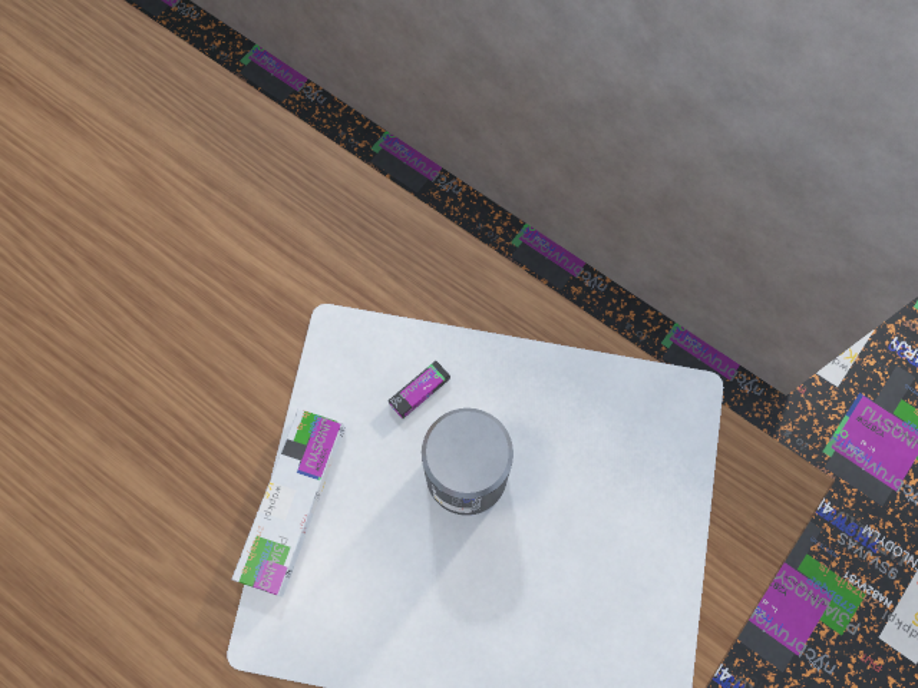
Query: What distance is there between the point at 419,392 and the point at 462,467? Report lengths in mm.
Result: 135 millimeters
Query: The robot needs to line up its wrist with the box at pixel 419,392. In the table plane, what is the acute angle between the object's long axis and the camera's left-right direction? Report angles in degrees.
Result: 41°
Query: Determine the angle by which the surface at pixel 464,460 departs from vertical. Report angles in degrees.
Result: 90°
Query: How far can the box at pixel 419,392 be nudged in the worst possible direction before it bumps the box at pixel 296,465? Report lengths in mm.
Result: 46 millimeters
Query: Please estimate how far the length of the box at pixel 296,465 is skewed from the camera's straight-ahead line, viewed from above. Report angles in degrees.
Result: 18°
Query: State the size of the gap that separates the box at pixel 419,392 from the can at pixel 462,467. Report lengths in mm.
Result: 41 millimeters
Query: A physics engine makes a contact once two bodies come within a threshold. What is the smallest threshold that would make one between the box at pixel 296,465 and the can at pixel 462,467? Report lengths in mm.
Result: 83 millimeters
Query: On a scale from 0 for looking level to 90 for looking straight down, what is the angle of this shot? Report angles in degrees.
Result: 72°
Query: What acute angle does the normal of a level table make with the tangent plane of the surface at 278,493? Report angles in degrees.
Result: 90°
